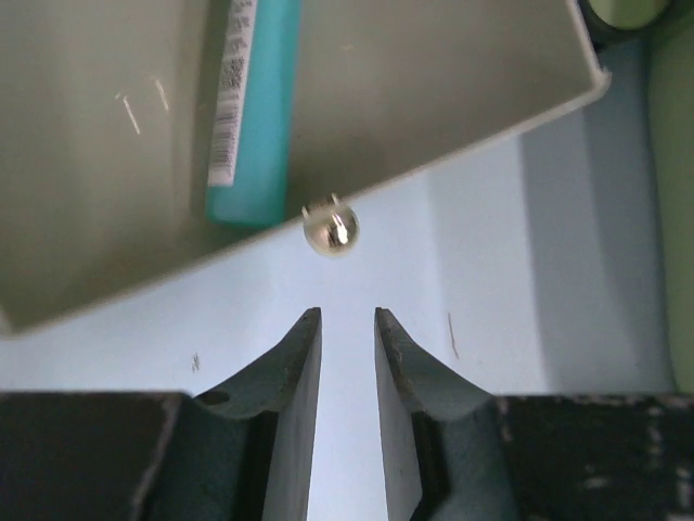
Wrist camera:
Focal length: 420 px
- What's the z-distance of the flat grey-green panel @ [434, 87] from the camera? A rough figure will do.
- The camera is 9 in from the flat grey-green panel @ [434, 87].
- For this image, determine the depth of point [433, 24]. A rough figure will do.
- Approximately 9 in.
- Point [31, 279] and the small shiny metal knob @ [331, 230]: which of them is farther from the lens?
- Point [31, 279], it's more distant.
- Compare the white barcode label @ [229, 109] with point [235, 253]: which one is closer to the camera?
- The white barcode label @ [229, 109] is closer to the camera.
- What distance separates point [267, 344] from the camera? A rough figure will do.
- Its depth is about 9 in.
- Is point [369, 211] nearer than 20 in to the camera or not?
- Yes.
